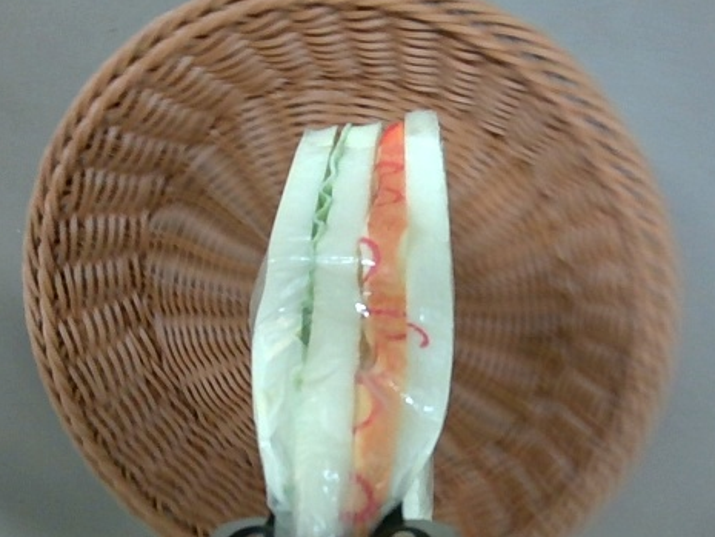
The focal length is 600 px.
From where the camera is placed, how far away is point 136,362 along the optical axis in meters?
0.321

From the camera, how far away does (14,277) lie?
346 mm

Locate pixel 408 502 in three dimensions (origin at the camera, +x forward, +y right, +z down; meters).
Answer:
(0.128, 0.011, 0.052)

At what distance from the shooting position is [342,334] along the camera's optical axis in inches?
5.67

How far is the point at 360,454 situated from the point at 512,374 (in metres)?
0.187

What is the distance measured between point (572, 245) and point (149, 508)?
0.803ft

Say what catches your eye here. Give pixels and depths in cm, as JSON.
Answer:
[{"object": "sandwich", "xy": [357, 339], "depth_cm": 14.3}, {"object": "basket", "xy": [140, 280], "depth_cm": 32.1}]

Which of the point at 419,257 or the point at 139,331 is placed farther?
the point at 139,331

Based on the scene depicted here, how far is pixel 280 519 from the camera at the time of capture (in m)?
0.125

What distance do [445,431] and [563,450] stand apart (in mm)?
63

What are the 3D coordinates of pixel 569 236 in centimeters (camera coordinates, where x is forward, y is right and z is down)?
(27.3, 9.9, -1.5)

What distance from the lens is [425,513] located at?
0.430 feet

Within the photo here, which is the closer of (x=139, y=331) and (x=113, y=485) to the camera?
(x=113, y=485)

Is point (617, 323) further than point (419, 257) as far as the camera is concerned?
Yes

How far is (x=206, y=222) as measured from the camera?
31.0 cm

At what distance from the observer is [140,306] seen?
0.322m

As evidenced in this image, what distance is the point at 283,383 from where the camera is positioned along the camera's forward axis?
13.8cm

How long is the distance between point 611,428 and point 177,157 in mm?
241
